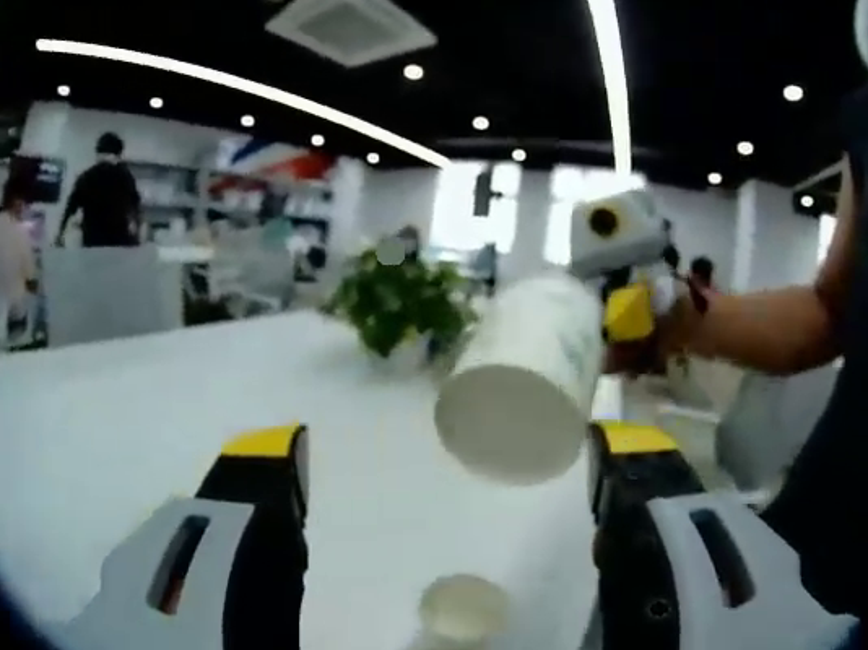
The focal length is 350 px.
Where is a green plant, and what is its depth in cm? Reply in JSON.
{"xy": [394, 303], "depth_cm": 76.4}
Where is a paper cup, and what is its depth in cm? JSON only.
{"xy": [512, 408], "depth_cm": 10.5}
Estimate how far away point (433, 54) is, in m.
2.911
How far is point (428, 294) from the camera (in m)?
0.805
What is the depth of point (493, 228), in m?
5.829
